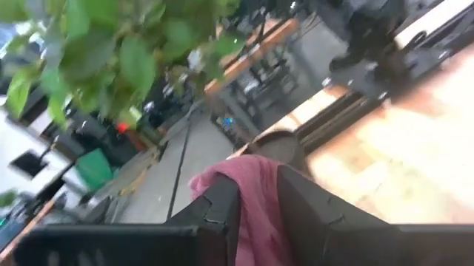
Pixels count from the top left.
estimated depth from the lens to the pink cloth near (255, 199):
89 mm
